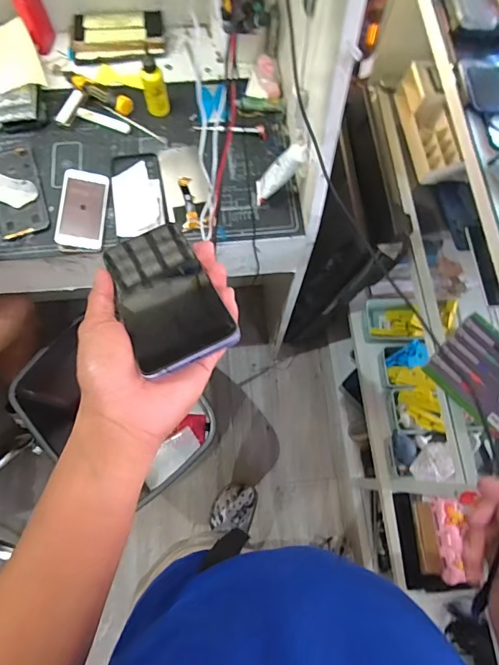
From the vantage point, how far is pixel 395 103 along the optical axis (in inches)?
36.99

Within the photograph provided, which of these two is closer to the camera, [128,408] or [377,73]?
[128,408]

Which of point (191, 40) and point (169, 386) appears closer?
point (169, 386)

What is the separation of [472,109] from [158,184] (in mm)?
493

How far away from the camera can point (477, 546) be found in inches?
13.12

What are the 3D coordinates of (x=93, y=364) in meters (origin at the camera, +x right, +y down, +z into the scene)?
(-0.105, 0.022, 0.291)

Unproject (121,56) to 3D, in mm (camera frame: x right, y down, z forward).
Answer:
(-227, -490, 762)

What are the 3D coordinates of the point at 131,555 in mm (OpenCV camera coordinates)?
(-335, 632, 1219)

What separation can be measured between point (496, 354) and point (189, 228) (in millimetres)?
583

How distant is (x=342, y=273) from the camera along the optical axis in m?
0.958

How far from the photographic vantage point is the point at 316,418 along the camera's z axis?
1.351 metres

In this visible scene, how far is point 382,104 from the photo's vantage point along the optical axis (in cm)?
95.8

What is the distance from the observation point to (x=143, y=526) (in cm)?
124.3

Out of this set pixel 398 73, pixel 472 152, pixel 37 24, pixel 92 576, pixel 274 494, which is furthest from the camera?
pixel 274 494

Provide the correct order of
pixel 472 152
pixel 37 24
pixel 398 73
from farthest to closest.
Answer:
pixel 398 73 > pixel 37 24 > pixel 472 152

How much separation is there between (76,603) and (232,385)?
110.7 centimetres

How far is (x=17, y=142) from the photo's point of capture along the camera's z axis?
2.377ft

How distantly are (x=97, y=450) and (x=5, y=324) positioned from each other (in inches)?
30.53

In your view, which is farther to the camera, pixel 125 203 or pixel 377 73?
pixel 377 73

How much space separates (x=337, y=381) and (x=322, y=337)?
0.159m

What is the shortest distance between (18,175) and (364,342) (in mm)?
835

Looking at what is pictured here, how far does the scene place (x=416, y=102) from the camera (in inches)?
34.66

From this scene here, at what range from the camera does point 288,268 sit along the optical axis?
790mm
